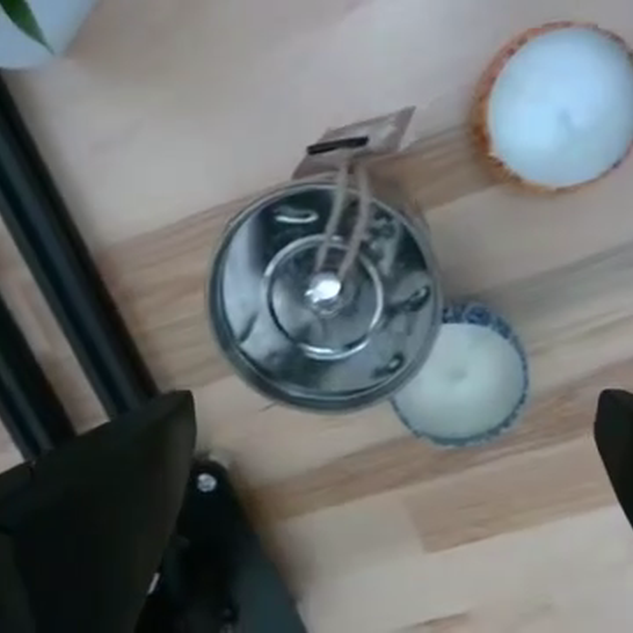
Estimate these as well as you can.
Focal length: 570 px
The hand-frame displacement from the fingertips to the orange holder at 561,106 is 2.8 in to the right, 2.3 in up and 5.5 in forward.
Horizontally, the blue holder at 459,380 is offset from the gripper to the right.
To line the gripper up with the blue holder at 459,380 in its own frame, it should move 1.6 in to the right and 2.2 in down.
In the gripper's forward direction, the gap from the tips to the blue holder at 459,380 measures 5.4 in.
